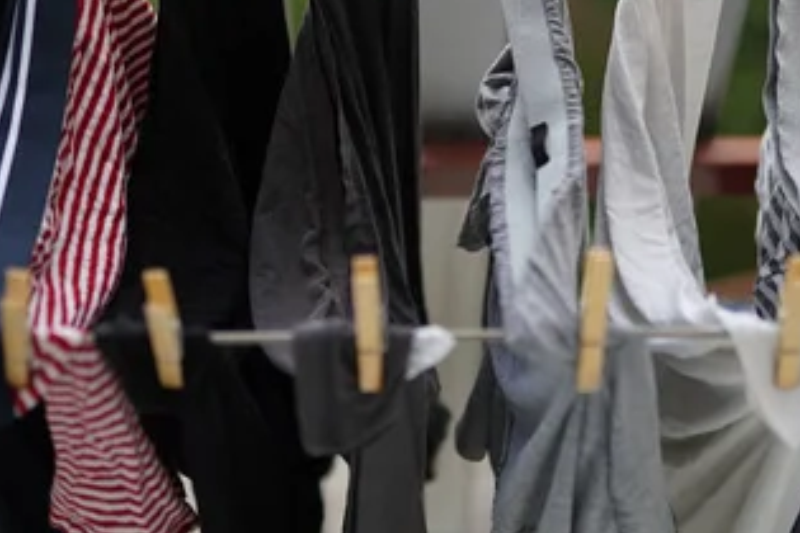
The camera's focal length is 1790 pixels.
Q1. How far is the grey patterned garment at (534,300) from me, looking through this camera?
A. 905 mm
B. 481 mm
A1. A. 905 mm

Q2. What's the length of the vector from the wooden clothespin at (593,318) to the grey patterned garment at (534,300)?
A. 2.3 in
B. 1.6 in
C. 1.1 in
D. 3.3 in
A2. B. 1.6 in

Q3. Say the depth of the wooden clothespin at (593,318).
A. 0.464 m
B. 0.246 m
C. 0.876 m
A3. C. 0.876 m

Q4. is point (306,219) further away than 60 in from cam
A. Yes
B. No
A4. B. No

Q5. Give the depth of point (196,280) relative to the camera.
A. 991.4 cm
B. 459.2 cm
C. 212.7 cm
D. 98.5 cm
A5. D. 98.5 cm

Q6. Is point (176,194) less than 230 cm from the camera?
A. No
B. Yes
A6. B. Yes

